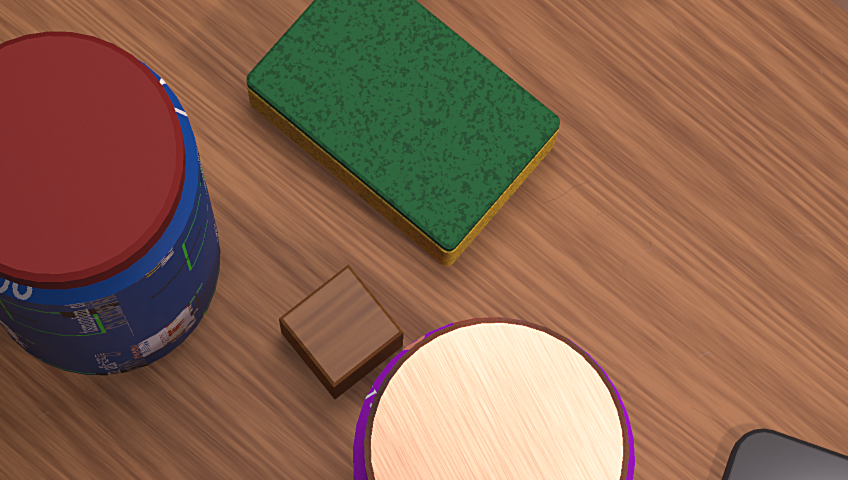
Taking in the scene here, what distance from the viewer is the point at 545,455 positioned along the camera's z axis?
32.65 inches

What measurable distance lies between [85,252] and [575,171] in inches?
8.80

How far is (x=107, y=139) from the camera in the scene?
2.643 ft

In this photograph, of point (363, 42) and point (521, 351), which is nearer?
point (521, 351)

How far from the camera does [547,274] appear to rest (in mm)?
957

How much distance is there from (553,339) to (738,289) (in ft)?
0.457

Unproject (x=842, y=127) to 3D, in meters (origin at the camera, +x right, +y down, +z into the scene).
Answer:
(0.144, -0.039, 0.970)

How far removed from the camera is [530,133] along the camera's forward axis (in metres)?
0.934

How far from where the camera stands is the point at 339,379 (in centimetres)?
91.9

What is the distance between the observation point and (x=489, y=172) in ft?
3.056

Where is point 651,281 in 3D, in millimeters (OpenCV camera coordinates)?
(77, 14, 957)

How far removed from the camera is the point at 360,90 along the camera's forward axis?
0.936 meters

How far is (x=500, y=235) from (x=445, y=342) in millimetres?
129

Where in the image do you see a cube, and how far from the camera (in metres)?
(341, 332), 0.922 metres

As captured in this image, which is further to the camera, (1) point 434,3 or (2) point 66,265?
(1) point 434,3

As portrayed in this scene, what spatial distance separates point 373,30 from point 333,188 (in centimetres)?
5.8

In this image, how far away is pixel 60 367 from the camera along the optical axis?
936mm

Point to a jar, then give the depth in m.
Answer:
(98, 207), 0.801 m
